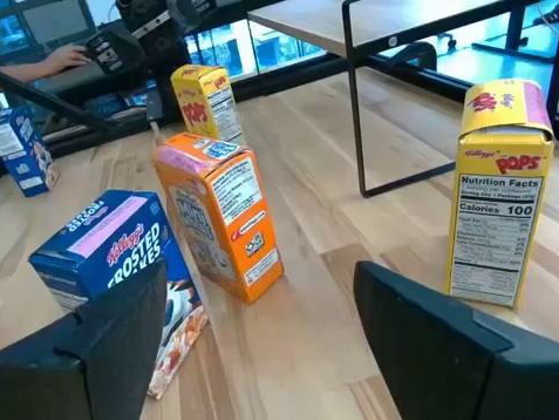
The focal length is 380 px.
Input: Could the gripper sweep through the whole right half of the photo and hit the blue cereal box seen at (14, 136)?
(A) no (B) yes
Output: A
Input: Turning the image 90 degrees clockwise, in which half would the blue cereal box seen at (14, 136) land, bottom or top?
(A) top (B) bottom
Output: A
